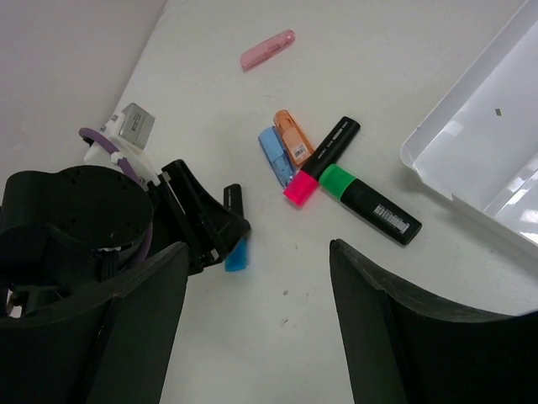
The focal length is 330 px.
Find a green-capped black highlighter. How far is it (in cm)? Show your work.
Location: (359, 197)
Endpoints: (324, 173), (414, 235)
Span in pixels = sqrt((414 - 324)^2 + (235 - 173)^2) = 109 px
True span ≈ 10.4 cm
Depth = focal length * true span / span in pixels = 330 * 10.4 / 109 = 31.5 cm
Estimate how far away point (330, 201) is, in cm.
33.7
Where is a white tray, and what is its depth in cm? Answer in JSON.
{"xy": [473, 151], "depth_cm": 27.5}
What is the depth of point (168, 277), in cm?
11.9
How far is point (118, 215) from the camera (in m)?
0.183
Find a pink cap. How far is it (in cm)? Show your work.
Location: (303, 185)
Endpoints: (291, 200), (309, 176)
Span in pixels = sqrt((309 - 291)^2 + (200 - 176)^2) = 30 px
True span ≈ 3.1 cm
Depth = focal length * true span / span in pixels = 330 * 3.1 / 30 = 34.1 cm
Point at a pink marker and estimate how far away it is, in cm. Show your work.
Location: (256, 55)
Endpoints: (240, 64), (294, 35)
Span in pixels = sqrt((294 - 240)^2 + (64 - 35)^2) = 61 px
True span ≈ 8.5 cm
Depth = focal length * true span / span in pixels = 330 * 8.5 / 61 = 46.0 cm
